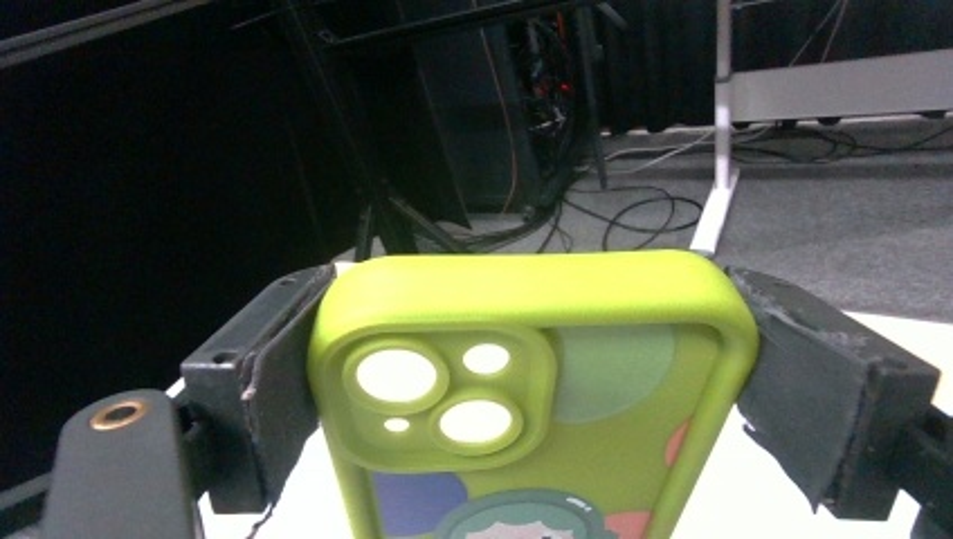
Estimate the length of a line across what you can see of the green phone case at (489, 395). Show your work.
Real size ~ 7.0 cm
Endpoints: (318, 395), (736, 395)
Size in the image = 736 - 318 = 418 px
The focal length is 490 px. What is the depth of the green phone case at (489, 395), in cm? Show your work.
Distance = focal length * real size / size in the image = 490 * 7.0 / 418 = 8.2 cm
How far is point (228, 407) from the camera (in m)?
0.065
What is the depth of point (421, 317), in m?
0.073
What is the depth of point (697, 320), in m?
0.075
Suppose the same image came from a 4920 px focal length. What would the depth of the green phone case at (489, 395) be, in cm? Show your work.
Distance = focal length * real size / size in the image = 4920 * 7.0 / 418 = 82.4 cm
